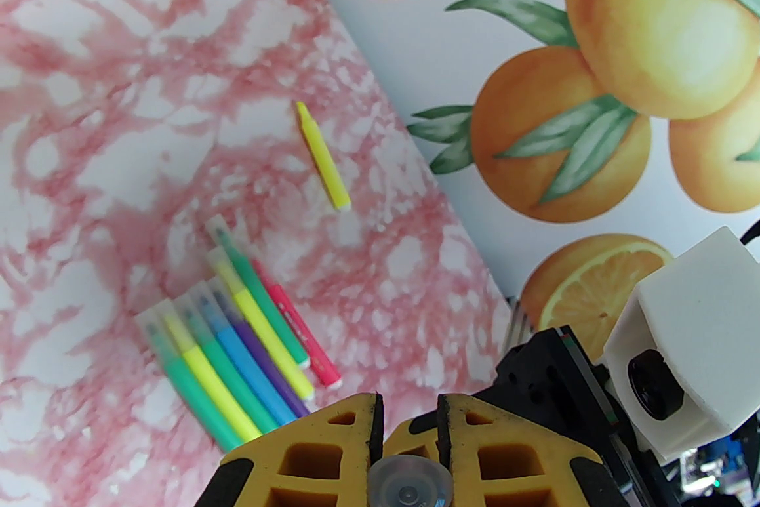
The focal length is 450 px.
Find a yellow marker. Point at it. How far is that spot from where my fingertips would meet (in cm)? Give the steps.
Where the fingertips would meet: pixel (384, 397), depth ≈ 9.2 cm
Yellow marker: pixel (324, 163), depth ≈ 43.0 cm
Forward = object depth - fingertip depth = 43.0 - 9.2 = 33.8 cm
Right of the fingertips ≈ -7.6 cm
Down from the fingertips ≈ -7.4 cm
Distance = √(forward² + right² + down²) = √(33.8² + (-7.6)² + (-7.4)²) = 35.4 cm
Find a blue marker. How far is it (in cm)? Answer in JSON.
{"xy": [234, 347], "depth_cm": 26.7}
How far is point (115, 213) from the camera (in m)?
0.242
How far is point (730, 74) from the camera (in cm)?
47.6
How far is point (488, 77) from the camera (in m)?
0.606
